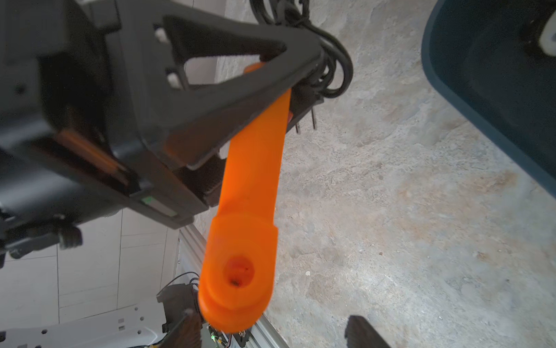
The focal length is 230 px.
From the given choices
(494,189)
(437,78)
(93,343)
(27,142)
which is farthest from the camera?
(93,343)

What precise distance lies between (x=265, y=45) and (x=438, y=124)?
0.207m

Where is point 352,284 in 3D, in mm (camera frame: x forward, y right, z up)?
(292, 97, -135)

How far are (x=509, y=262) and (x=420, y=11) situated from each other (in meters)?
0.239

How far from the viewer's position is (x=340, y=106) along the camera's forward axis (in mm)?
324

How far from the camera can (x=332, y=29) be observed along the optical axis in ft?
1.115

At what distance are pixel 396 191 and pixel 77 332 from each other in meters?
0.474

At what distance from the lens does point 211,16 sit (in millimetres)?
105

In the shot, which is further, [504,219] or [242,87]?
[504,219]

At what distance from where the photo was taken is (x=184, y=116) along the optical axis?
0.081 m

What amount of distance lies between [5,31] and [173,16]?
5.2cm

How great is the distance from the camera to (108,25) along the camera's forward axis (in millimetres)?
90

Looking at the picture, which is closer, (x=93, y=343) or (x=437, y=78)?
(x=437, y=78)

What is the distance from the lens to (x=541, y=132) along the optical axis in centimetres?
18.5

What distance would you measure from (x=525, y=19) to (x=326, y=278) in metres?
0.310

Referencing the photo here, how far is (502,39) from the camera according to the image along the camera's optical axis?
20.5cm

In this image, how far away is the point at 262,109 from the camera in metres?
0.101

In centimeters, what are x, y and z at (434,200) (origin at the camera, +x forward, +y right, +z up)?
(23.4, 15.7, -2.5)

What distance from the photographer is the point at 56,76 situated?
0.068 m

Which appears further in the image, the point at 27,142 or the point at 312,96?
the point at 312,96

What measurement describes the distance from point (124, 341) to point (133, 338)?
0.013 meters

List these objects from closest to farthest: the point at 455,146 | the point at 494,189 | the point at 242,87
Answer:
1. the point at 242,87
2. the point at 494,189
3. the point at 455,146

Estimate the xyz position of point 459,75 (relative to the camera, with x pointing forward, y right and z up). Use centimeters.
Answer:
(21.2, 15.9, 7.9)
